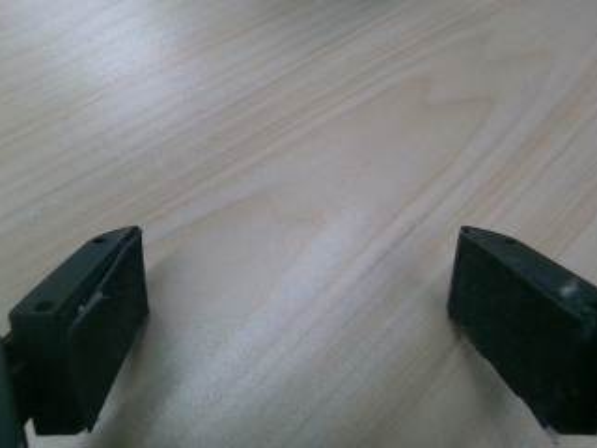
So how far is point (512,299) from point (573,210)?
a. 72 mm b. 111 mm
a
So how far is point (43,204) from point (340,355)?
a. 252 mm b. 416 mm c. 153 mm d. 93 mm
d
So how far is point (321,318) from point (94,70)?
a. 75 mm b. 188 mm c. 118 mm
c
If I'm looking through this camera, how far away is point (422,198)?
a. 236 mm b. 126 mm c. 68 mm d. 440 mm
b
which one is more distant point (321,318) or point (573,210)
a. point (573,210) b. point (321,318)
a
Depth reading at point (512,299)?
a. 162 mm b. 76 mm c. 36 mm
b
